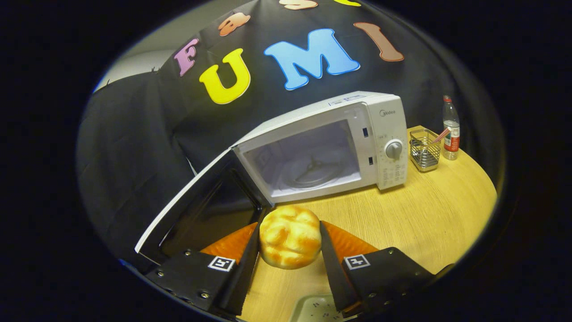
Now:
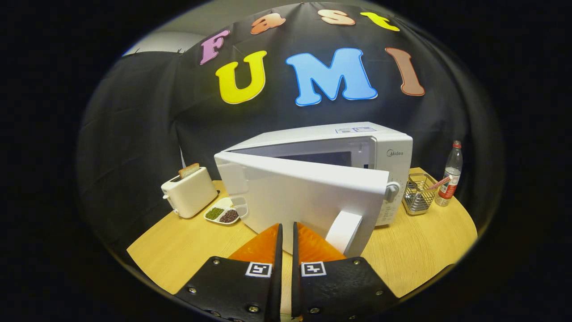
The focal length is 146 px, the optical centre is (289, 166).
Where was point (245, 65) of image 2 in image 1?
[226, 65]
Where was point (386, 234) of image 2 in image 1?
[403, 194]
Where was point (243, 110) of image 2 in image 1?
[238, 107]
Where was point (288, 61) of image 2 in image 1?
[266, 52]
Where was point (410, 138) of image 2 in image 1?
[398, 97]
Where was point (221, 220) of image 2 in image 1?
hidden
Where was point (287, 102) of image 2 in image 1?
[277, 89]
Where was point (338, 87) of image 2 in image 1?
[321, 66]
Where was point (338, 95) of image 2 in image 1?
[324, 72]
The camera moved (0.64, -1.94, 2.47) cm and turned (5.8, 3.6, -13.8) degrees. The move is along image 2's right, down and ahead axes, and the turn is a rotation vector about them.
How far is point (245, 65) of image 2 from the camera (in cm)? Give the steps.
In image 1: (226, 65)
Lens distortion: too large to triangulate
Estimated depth ≈ 53.2 cm
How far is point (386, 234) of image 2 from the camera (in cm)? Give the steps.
In image 1: (403, 194)
Lens distortion: too large to triangulate
Estimated depth ≈ 25.2 cm
